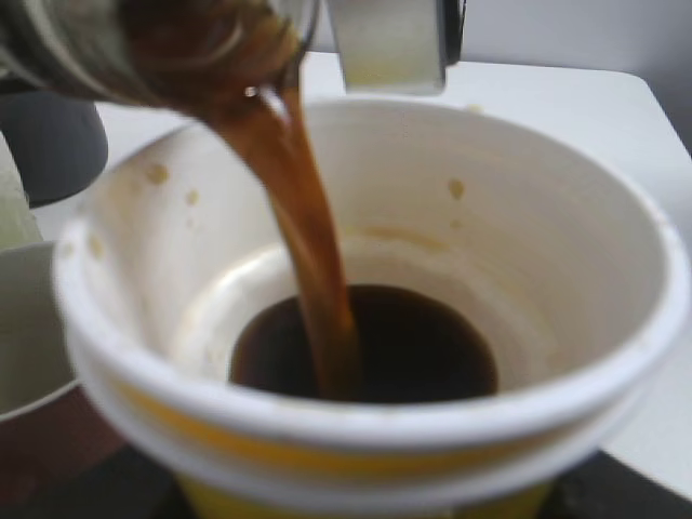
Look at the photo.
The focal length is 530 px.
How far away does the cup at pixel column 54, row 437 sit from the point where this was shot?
136mm.
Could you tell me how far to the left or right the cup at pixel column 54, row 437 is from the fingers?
Left by 77mm.
